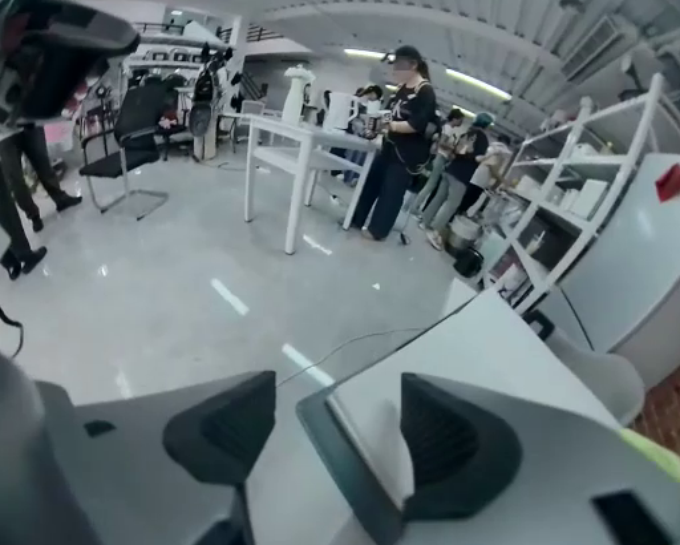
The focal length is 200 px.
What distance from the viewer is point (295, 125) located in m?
0.902

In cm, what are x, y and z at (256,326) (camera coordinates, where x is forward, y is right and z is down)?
(89.0, -39.2, 25.5)

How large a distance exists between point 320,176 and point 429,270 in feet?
6.956

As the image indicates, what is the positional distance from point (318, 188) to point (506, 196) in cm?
241.8

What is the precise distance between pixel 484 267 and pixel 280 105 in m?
7.046

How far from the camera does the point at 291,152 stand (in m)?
1.240

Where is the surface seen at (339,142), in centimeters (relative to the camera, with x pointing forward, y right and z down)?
(101.9, -0.3, -73.1)

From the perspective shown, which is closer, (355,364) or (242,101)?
(355,364)

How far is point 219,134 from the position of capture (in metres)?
2.661

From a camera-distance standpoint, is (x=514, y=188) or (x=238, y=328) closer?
(x=238, y=328)

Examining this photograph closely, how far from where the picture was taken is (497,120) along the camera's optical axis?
3.643m

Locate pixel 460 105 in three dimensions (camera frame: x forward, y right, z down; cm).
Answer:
(400.7, 324.1, -448.7)

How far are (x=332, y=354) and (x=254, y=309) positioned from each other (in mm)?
447

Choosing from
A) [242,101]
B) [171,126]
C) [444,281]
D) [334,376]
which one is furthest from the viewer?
[242,101]

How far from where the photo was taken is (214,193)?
1680 mm

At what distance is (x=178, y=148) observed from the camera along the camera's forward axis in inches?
97.51

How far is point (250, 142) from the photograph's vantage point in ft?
3.622

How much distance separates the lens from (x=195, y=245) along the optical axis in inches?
44.69

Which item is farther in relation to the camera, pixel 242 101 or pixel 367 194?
pixel 242 101

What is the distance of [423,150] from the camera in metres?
1.282

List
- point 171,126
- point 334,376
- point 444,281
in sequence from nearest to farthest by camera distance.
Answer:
point 334,376
point 444,281
point 171,126

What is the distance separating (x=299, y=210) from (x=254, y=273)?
45.3cm

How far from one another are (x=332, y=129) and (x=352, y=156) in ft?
5.518
